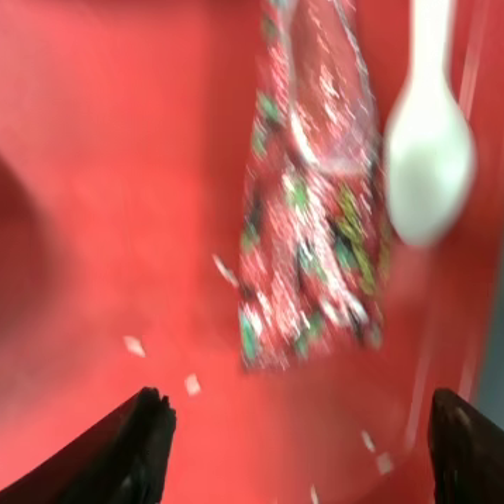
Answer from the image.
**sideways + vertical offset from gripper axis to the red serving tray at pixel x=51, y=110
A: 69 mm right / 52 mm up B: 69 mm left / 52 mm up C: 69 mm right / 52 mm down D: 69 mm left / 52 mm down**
B

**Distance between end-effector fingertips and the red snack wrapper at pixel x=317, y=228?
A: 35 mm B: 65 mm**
B

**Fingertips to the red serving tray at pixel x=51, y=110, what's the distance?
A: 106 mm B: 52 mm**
A

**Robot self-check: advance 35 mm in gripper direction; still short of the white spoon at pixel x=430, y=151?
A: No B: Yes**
B

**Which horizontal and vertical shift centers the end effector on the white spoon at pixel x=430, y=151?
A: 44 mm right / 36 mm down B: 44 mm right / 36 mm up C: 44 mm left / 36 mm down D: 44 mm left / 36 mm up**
B

